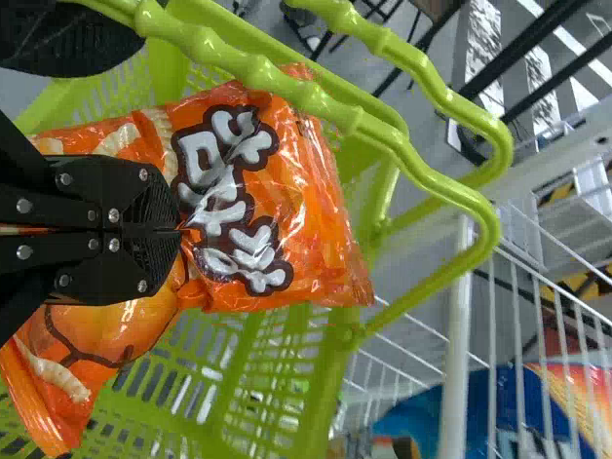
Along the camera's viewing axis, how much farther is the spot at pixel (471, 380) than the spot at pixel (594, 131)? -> Something like 120 millimeters.
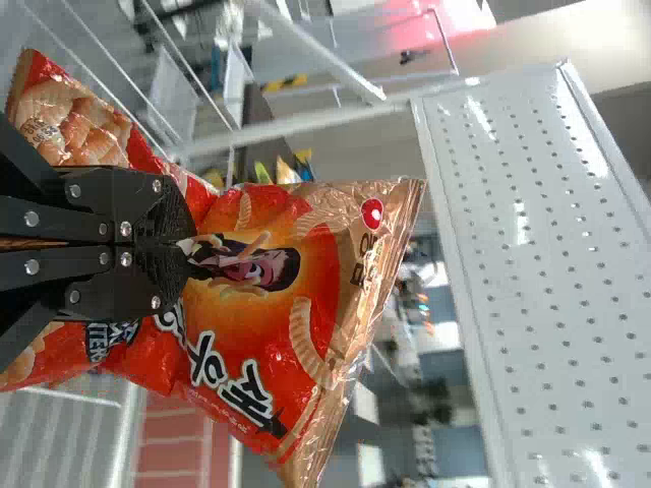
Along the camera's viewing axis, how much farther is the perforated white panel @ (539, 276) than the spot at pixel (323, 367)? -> Something like 201 millimeters.
